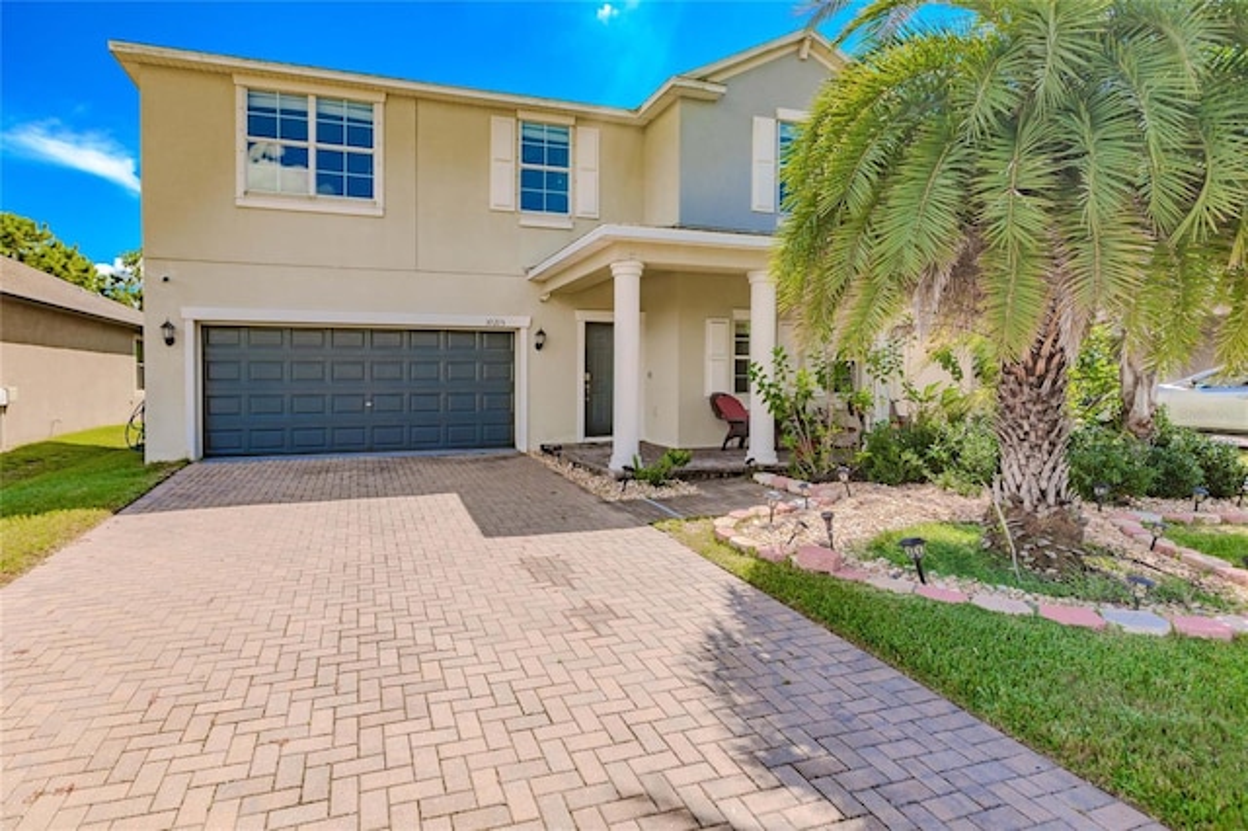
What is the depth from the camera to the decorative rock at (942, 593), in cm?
500.0
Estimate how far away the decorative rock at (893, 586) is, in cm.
521.1
